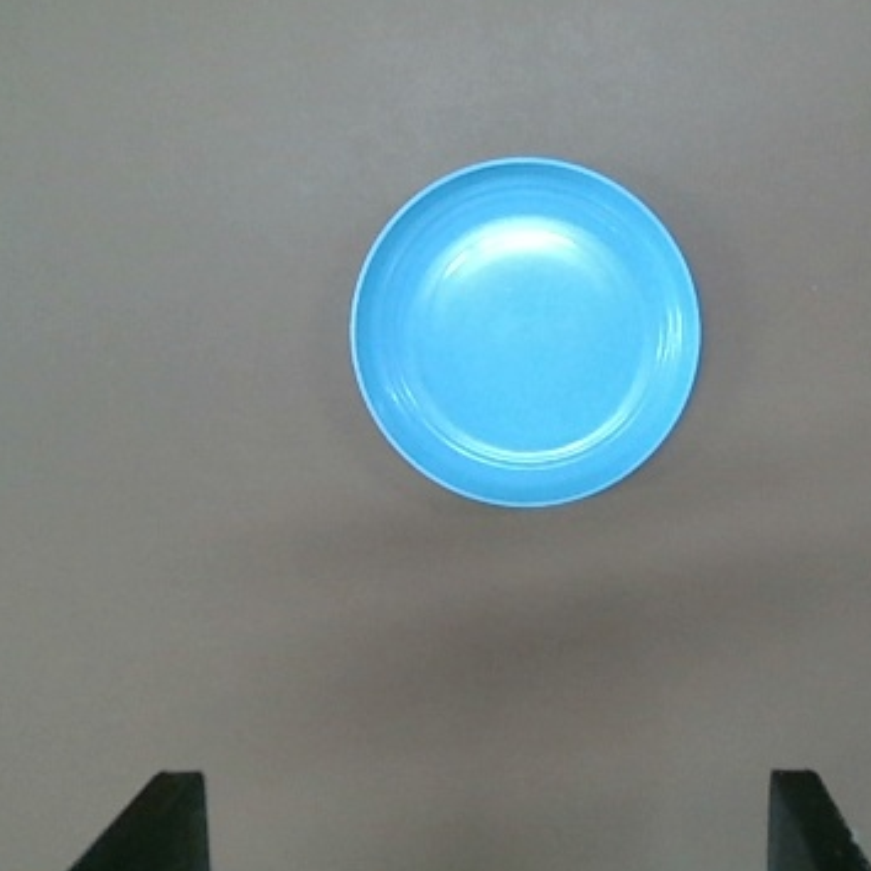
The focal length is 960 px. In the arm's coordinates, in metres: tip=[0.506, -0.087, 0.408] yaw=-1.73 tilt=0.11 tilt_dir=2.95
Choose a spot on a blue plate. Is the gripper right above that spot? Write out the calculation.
Blue plate: at (525, 303)
Spot straight below the gripper: (536, 399)
Error right in the image ≈ -0.006 m
Error up in the image ≈ 0.055 m
Image right, in the arm's axes = (cos(yaw), sin(yaw)) = (cos(-1.73), sin(-1.73)) = (-0.159, -0.987)
Image up, in the arm's axes = (-sin(yaw), cos(yaw)) = (0.987, -0.159)
Move = error right × image right + error up × image up = -0.006 × (-0.159, -0.987) + 0.055 × (0.987, -0.159) = (0.055, -0.003) m
New position = tip + move = (0.506, -0.087) + (0.055, -0.003) = (0.561, -0.090) m
Length of the move = √(0.055² + (-0.003)²) = 0.055 m
Lined up (within 0.02 m)? 0.055 ≥ 0.02, so no
